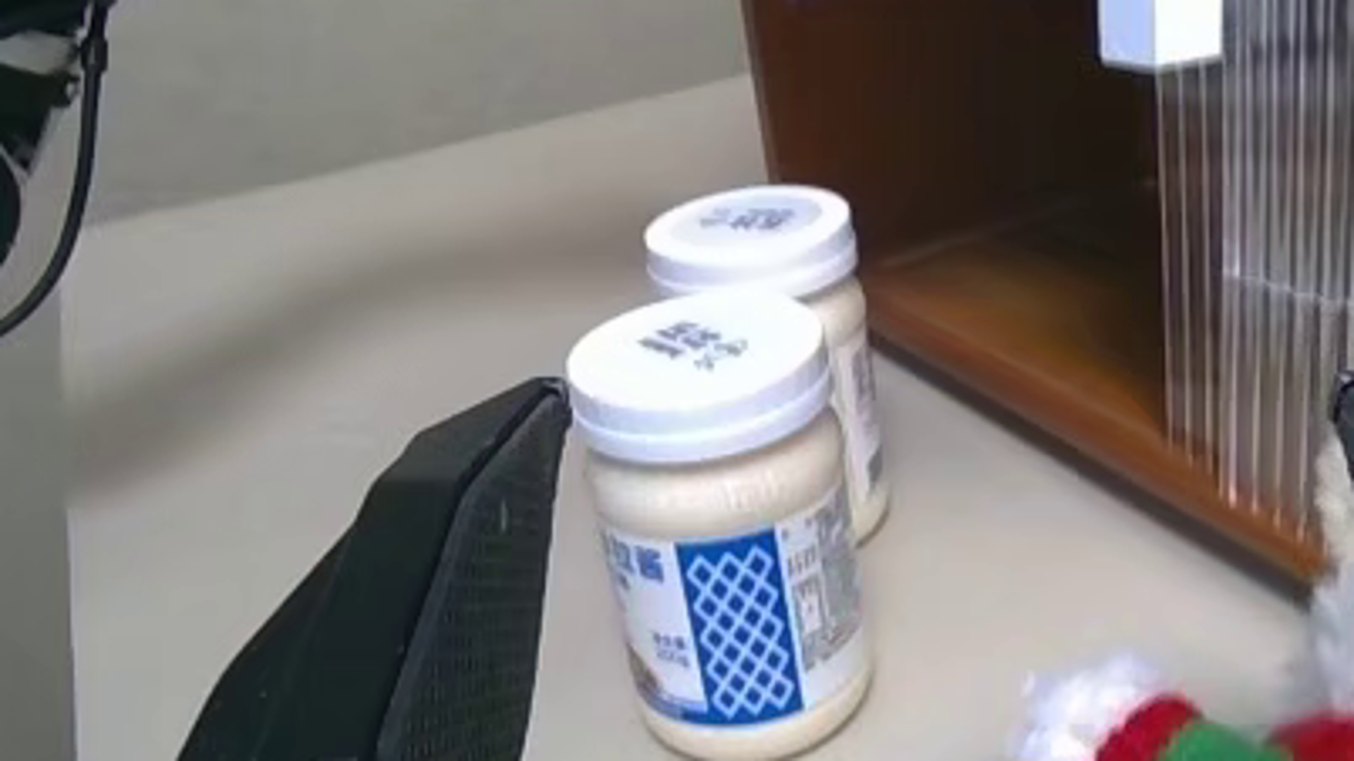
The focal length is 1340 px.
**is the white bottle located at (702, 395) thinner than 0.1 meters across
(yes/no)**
Yes

